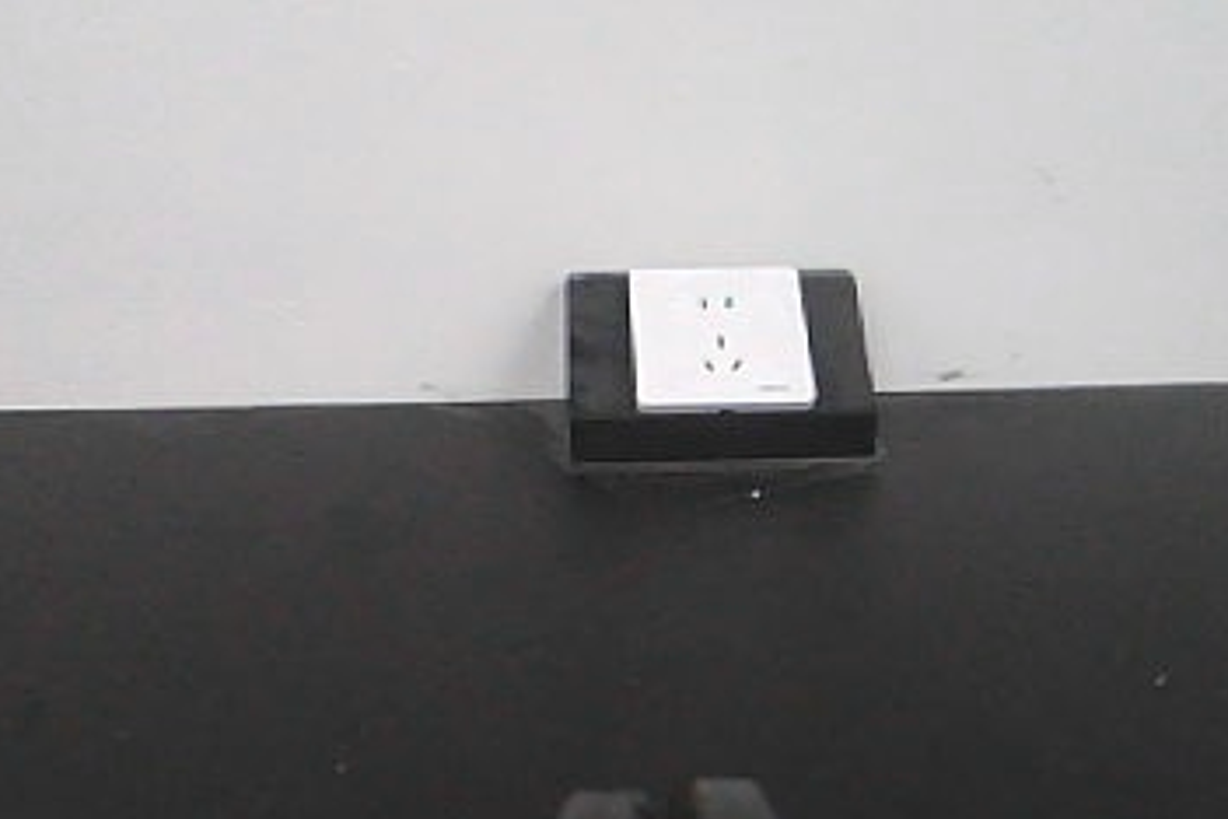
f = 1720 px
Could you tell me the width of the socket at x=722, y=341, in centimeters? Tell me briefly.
I'd say 8.5 centimeters.
